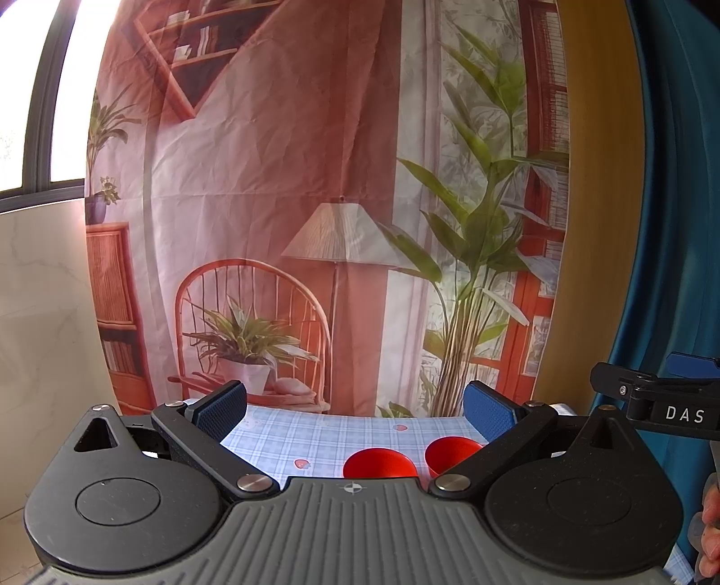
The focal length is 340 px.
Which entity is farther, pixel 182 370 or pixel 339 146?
pixel 182 370

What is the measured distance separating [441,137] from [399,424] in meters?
0.556

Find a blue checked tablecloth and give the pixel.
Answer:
(288, 441)

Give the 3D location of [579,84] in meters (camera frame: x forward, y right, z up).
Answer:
(0.475, 0.468, 0.455)

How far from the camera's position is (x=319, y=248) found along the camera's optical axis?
0.641 m

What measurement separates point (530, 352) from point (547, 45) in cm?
67.2

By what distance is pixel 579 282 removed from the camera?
0.609 m

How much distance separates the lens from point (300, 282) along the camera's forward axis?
66.6cm

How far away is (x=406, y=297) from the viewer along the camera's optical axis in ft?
2.168

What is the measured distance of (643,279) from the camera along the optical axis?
21.84 inches

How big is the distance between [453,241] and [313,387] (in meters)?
0.435

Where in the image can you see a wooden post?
(593,179)

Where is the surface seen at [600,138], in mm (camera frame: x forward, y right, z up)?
(505, 512, 344)

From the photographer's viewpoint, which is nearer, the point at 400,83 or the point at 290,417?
the point at 400,83

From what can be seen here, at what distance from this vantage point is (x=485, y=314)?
653 mm

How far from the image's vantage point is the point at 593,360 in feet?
2.174

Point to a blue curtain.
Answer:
(675, 202)

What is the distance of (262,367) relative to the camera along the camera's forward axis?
0.734 metres

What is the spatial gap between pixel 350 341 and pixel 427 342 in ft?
0.518
